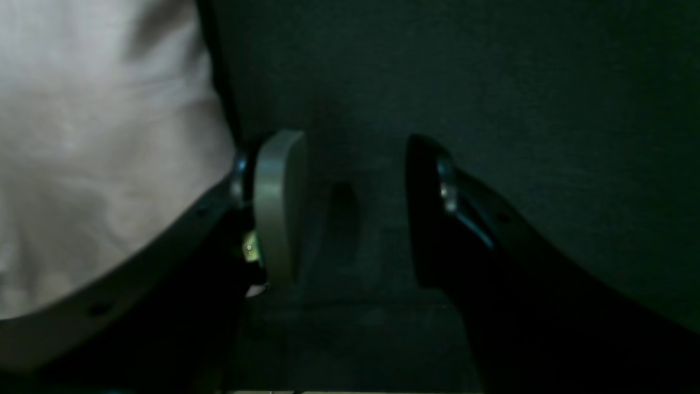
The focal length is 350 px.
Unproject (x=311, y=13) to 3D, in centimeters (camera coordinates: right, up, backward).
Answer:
(-2.1, 9.9, -18.8)

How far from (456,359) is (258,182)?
0.573ft

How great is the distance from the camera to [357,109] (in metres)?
0.19

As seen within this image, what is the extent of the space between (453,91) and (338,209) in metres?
0.09

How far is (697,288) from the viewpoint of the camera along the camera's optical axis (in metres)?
0.18

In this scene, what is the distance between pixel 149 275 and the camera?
0.06 meters

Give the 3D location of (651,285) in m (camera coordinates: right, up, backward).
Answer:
(0.159, -0.047, -0.186)

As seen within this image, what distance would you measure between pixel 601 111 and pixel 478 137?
6.1cm

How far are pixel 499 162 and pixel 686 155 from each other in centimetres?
9.1

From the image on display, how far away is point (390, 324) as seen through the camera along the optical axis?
208 millimetres

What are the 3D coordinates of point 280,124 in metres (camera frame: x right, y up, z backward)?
(-0.039, 0.041, -0.198)

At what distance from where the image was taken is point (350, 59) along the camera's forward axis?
0.19 meters

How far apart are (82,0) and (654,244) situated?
0.987 ft

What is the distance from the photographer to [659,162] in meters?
0.18

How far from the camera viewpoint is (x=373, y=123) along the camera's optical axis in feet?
0.63

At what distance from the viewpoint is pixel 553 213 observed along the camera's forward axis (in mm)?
187

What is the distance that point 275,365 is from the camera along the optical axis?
22.1cm

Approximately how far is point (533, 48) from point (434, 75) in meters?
0.05
